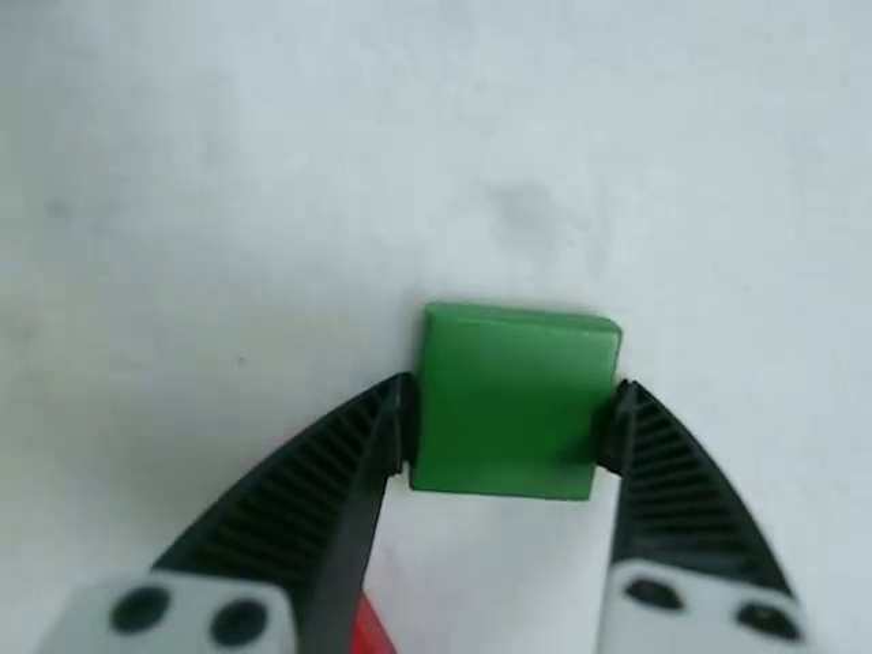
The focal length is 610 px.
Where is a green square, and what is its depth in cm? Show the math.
Position in the image: (511, 401)
Edge pixels: (416, 395), (616, 409)
Apparent span = sqrt((616 - 416)**2 + (409 - 395)**2) = 200 px
Real span ~ 3.6 cm
Distance from the camera = focal length * real span / apparent span = 610 * 3.6 / 200 = 11.0 cm
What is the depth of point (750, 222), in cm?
10.4
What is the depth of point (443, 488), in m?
0.111
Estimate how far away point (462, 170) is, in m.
0.100
